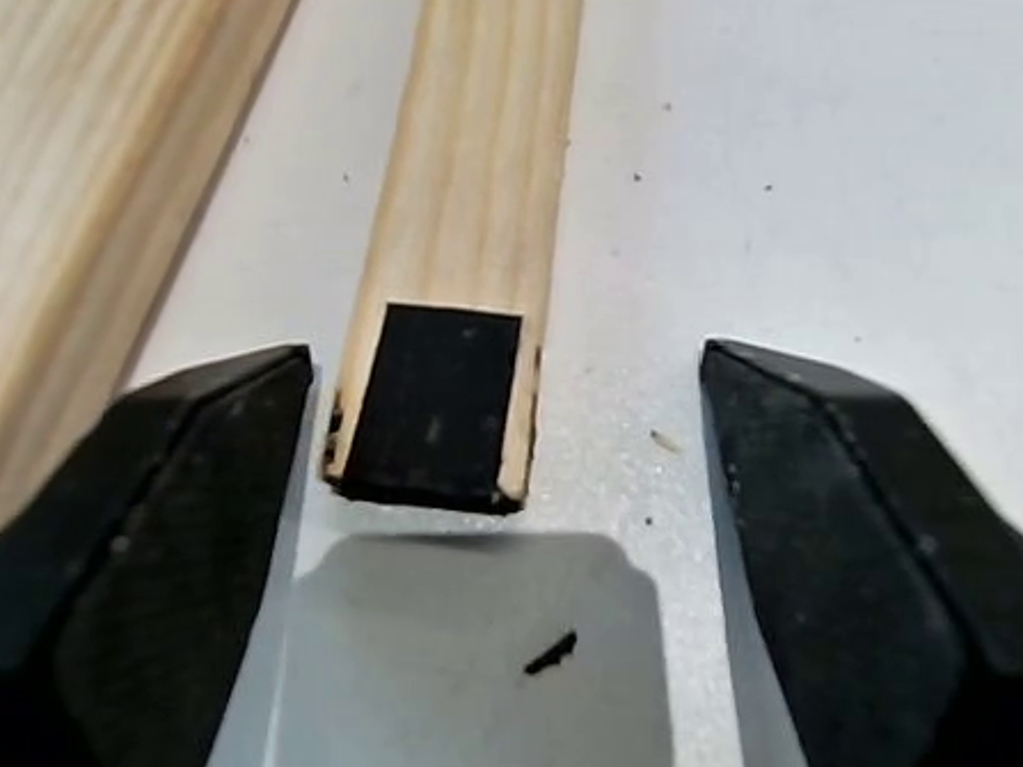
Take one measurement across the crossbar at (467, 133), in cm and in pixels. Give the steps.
Physical size ≈ 2.6 cm
Opposite edges: (398, 122), (563, 148)
Apparent size = √((563 - 398)² + (148 - 122)²) = 167 px
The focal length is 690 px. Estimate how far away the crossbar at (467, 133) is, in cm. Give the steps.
Distance = focal length × physical size / apparent size = 690 × 2.6 / 167 = 10.7 cm
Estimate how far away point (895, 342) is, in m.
0.101
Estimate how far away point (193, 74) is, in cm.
11.0
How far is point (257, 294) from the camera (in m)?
0.113
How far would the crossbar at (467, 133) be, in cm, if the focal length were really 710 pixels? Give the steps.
Distance = focal length × physical size / apparent size = 710 × 2.6 / 167 = 11.1 cm
